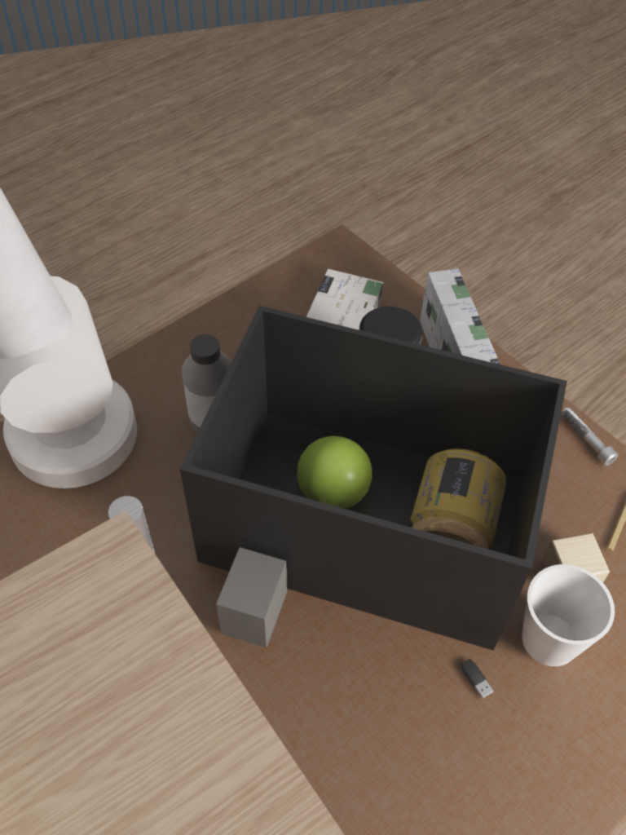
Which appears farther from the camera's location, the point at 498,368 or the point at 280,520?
the point at 498,368

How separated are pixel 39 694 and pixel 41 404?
0.466 metres

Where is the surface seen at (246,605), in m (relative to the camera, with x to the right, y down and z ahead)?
(-0.059, 0.167, 0.793)

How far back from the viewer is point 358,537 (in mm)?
751

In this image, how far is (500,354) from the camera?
1059mm

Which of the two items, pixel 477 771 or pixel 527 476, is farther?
pixel 527 476

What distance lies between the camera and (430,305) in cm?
103.1

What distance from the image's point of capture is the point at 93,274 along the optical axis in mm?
2331

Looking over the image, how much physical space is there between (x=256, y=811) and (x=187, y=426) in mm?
640

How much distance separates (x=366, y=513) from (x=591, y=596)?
23.7 cm

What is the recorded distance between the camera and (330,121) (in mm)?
2737

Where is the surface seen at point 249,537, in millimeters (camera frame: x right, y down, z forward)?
(-58, 110, 814)

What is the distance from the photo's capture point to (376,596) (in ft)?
2.714

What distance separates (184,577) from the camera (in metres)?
0.881

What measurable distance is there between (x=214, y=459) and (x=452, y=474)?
22.9 cm

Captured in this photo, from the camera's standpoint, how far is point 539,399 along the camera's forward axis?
840mm

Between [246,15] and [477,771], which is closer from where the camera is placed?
[477,771]
